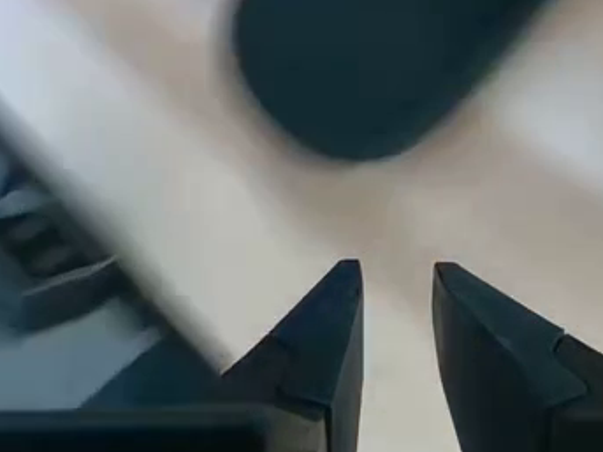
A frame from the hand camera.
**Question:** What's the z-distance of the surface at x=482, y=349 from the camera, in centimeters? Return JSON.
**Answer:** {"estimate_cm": 8.0}

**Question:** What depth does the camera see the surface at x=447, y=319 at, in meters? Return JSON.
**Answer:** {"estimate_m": 0.097}

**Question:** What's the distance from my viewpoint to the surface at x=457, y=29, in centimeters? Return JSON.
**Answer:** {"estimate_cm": 15.3}

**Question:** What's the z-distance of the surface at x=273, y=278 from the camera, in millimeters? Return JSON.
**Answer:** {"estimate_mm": 218}

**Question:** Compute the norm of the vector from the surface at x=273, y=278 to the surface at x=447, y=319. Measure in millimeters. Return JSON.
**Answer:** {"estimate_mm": 126}

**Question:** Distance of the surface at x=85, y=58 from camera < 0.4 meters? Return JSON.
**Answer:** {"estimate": true}

